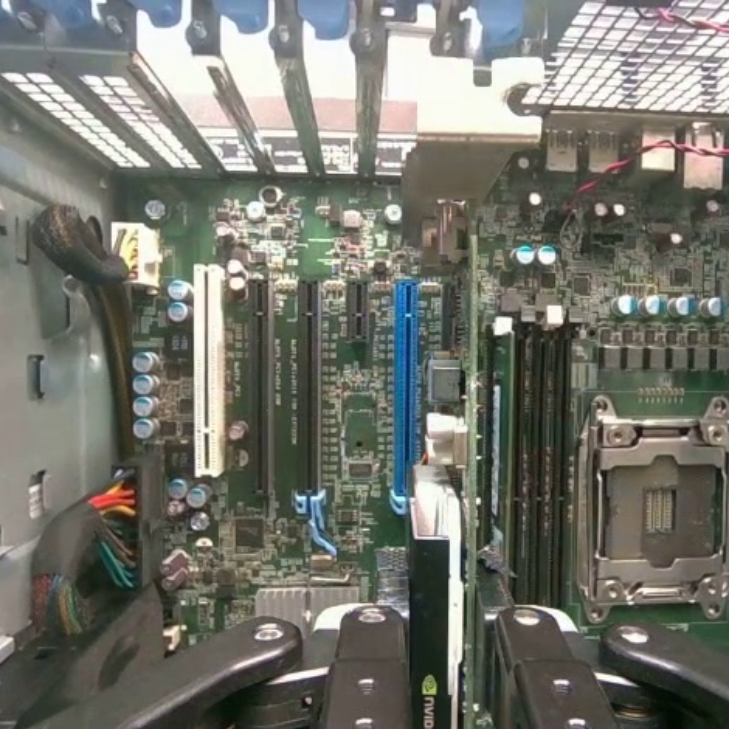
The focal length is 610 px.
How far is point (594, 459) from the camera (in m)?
0.270
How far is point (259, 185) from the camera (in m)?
0.259
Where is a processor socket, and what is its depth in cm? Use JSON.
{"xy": [656, 492], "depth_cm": 27.4}
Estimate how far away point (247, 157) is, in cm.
23.5
